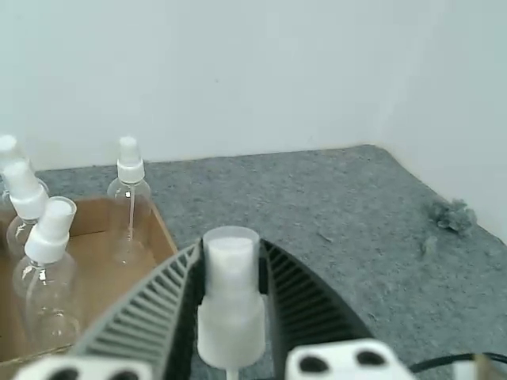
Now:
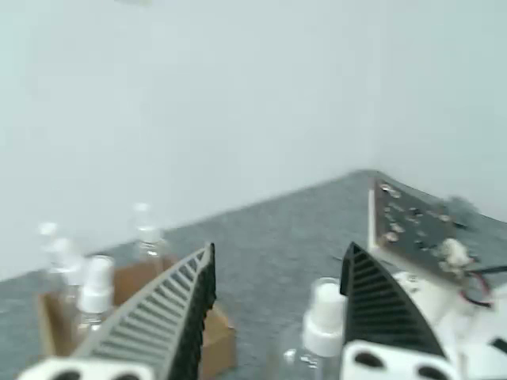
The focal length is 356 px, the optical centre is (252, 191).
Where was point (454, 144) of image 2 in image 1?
[474, 144]
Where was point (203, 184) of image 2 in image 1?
[200, 120]
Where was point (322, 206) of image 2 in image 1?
[320, 175]
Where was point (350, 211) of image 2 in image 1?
[347, 188]
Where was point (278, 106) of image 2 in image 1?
[303, 53]
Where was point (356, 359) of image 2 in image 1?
on the gripper
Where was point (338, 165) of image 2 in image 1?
[346, 134]
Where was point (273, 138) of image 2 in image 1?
[288, 88]
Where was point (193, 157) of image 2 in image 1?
[196, 88]
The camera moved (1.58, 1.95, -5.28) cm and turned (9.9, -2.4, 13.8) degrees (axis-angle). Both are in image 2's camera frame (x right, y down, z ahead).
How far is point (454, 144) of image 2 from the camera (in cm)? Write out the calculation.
Match in image 1: (474, 144)
Lens distortion: small
Without the rotation = (474, 144) rotated by (-9.9, 2.4, -13.8) degrees = (480, 151)
Shift in x = 480 - 454 = 26 px
Pixels from centre = 480 - 252 = 228 px
Depth = (focal length × move right - pixels from centre × move ahead) / shift = (356 × 1.58 - 228 × (-5.28)) / 26 = (562.48 - (-1203.84)) / 26 = 1766.32 / 26 = 67.9 cm
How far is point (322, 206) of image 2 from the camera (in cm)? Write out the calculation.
Match in image 1: (320, 175)
Lens distortion: small
Without the rotation = (320, 175) rotated by (-9.9, 2.4, -13.8) degrees = (337, 218)
Shift in x = 337 - 322 = 15 px
Pixels from centre = 337 - 252 = 85 px
Depth = (focal length × move right - pixels from centre × move ahead) / shift = (356 × 1.58 - 85 × (-5.28)) / 15 = (562.48 - (-448.8)) / 15 = 1011.28 / 15 = 67.4 cm
